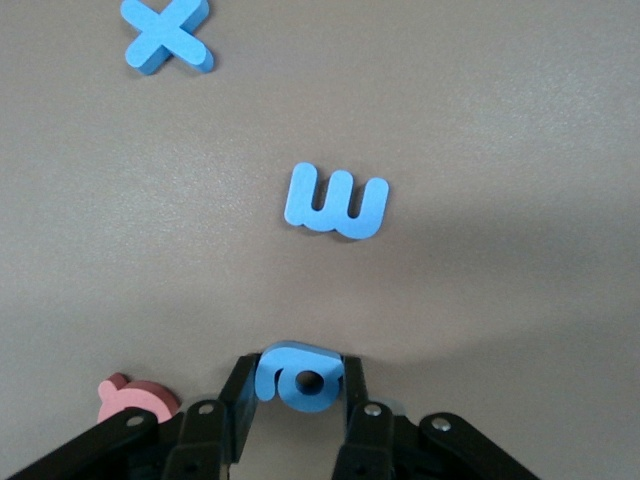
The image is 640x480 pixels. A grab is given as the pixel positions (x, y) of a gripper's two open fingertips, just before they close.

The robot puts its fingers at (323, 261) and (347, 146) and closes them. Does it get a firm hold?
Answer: Yes

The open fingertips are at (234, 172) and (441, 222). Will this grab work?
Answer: Yes

